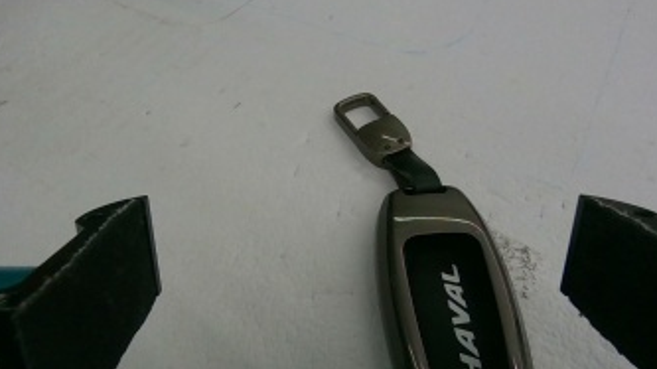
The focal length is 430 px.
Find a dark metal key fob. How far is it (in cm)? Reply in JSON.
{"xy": [448, 304], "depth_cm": 13.2}
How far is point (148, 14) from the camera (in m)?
0.265
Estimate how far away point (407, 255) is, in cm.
14.0
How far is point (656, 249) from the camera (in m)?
0.065
